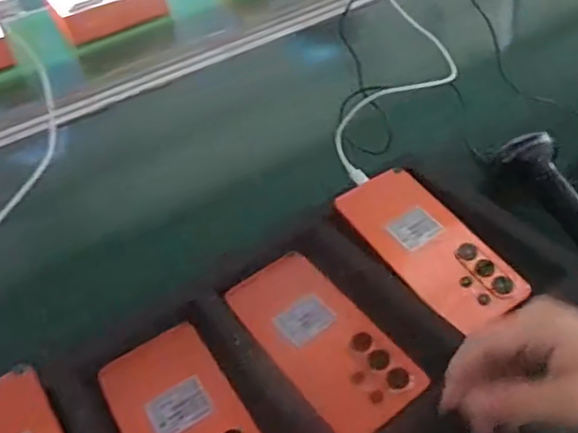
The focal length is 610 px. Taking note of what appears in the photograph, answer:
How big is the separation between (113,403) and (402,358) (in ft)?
0.680

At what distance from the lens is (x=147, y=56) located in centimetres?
124.2

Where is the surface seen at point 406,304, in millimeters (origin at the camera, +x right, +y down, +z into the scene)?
(93, 68, 481)

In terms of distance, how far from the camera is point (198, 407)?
1.473 ft

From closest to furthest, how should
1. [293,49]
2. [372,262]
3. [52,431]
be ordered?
[52,431] → [372,262] → [293,49]

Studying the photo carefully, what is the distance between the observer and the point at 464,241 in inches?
20.06

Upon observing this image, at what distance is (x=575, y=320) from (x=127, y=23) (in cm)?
103.0

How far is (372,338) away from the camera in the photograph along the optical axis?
466mm

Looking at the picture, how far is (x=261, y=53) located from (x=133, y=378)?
2.386 ft

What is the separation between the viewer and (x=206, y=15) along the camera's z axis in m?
1.332

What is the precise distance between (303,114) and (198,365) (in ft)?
2.311

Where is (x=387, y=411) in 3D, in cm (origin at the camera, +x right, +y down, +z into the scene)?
(6.9, 13.3, 42.8)

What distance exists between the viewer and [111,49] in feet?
3.970

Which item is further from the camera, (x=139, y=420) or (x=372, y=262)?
(x=372, y=262)

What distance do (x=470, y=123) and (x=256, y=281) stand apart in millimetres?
385

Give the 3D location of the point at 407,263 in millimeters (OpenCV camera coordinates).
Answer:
(99, 38, 501)

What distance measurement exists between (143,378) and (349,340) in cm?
15.4

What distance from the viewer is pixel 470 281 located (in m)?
0.488

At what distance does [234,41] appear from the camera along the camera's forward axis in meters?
1.073

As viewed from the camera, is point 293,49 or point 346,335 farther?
point 293,49

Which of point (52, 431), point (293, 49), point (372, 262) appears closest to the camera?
point (52, 431)

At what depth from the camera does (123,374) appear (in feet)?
1.559

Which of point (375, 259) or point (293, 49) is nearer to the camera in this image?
point (375, 259)
